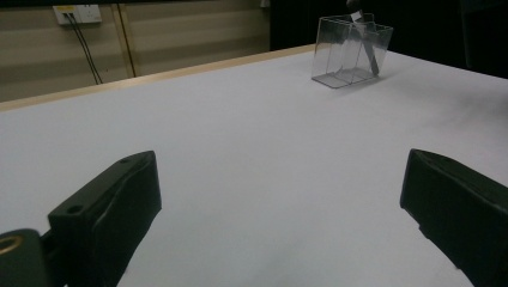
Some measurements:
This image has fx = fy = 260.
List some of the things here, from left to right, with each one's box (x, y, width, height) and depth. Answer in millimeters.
1. white power outlet: [53, 5, 49, 20]; 1149 mm
2. clear plastic holder: [312, 13, 81, 75]; 398 mm

